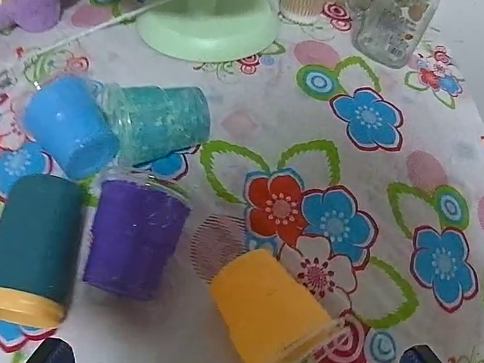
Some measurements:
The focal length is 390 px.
[request] Nudge the glittery teal cup @ [160, 121] a little leftward in the picture: are the orange cup @ [268, 311] and the glittery teal cup @ [160, 121] then further apart or closer together?
[reply] further apart
[request] Someone faces the lens and wants the orange cup @ [268, 311]. Starting from the glittery teal cup @ [160, 121], which way should they reach, their left or right?
[reply] left
